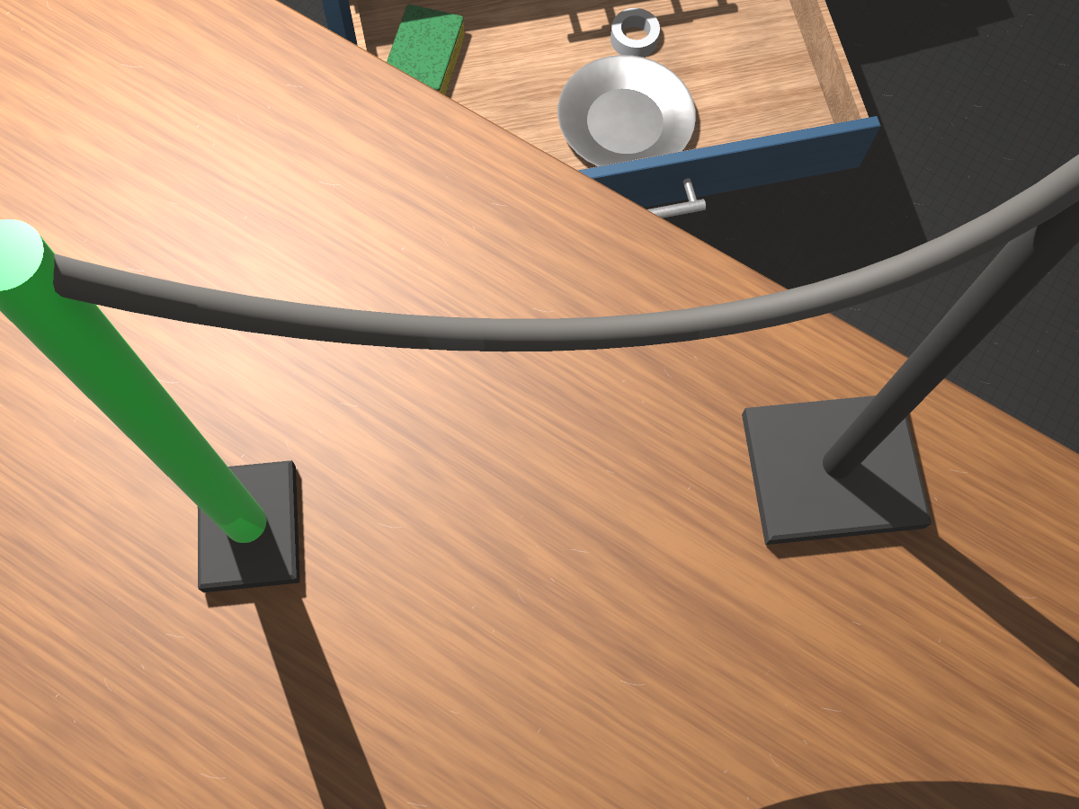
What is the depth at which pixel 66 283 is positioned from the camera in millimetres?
333

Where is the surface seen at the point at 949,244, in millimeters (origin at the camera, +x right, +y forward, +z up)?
(138, 381, 54)

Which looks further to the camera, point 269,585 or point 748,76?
point 748,76

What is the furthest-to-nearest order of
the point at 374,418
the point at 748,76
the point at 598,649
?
the point at 748,76, the point at 374,418, the point at 598,649

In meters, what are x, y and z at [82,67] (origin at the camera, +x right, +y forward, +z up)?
(-0.295, 0.729, 0.217)

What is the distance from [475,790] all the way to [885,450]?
0.291 meters

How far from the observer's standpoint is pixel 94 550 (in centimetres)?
62.1

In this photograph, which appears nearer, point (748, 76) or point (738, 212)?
point (748, 76)

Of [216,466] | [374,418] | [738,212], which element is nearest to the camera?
[216,466]

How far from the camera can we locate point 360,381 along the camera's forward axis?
2.162 feet

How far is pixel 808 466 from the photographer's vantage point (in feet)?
2.072

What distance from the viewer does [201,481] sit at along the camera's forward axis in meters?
0.505

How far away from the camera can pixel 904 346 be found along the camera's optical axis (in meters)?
1.356

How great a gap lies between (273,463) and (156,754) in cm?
16.2

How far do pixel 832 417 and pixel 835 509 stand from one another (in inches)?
2.11

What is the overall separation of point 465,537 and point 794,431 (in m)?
0.194

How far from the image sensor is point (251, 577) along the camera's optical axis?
1.979 ft

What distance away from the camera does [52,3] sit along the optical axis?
745 millimetres

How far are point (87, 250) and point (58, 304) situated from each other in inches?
14.77

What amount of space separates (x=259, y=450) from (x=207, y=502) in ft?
0.374

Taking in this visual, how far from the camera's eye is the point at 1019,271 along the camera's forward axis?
15.54 inches

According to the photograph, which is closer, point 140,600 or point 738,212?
point 140,600

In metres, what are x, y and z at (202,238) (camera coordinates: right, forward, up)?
(-0.205, 0.688, 0.101)
